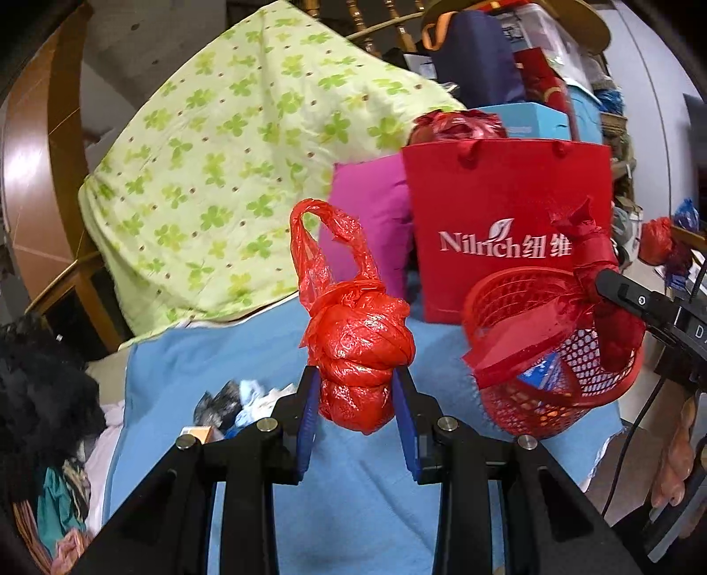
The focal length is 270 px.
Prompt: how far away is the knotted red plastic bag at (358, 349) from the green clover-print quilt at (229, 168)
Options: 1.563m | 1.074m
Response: 1.074m

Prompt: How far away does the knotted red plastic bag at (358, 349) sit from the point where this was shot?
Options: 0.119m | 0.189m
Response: 0.119m

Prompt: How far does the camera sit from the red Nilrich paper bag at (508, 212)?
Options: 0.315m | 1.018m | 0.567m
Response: 0.315m

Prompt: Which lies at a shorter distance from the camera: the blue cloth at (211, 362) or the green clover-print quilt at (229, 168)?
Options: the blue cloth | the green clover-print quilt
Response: the blue cloth

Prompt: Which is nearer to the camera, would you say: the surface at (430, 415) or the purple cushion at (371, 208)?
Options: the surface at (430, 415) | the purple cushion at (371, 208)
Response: the surface at (430, 415)

